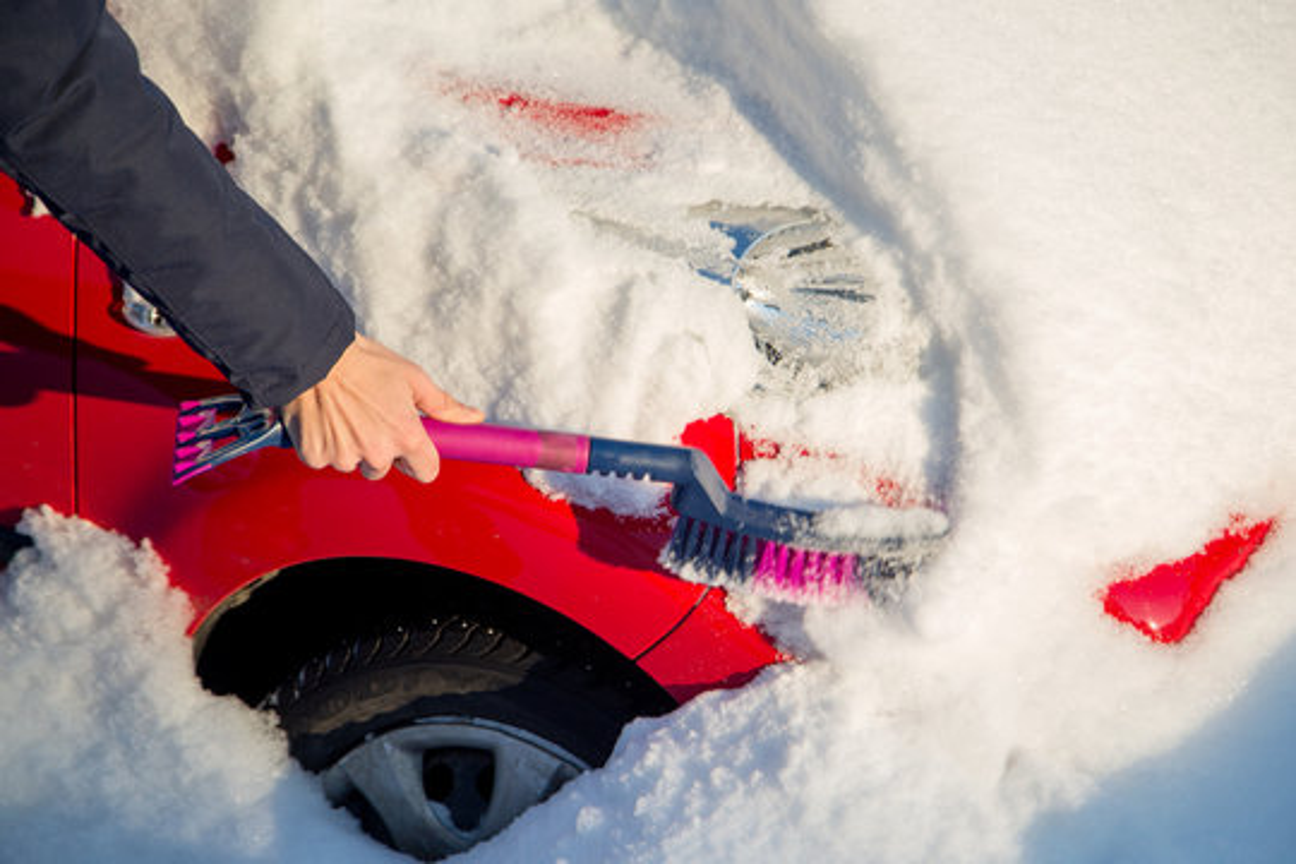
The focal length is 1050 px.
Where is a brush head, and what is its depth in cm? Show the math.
Position in the image: (783, 562)
Endpoints: (663, 553), (918, 565)
Apparent size = √((918 − 663)² + (565 − 553)²) = 255 px
Physical size ≈ 19.0 cm
Depth = focal length × physical size ÷ apparent size = 1050 × 19.0 ÷ 255 = 78.2 cm
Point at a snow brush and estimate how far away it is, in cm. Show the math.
Position in the image: (692, 498)
Endpoints: (181, 404), (922, 555)
Apparent size = √((922 − 181)² + (555 − 404)²) = 756 px
Physical size ≈ 54.9 cm
Depth = focal length × physical size ÷ apparent size = 1050 × 54.9 ÷ 756 = 76.2 cm
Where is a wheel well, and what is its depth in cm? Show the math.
Position in the image: (373, 608)
Endpoints: (205, 622), (675, 704)
Apparent size = √((675 − 205)² + (704 − 622)²) = 477 px
Physical size ≈ 40.4 cm
Depth = focal length × physical size ÷ apparent size = 1050 × 40.4 ÷ 477 = 88.9 cm
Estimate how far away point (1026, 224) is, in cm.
78.1
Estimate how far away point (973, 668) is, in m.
0.784
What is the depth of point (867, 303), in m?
0.810
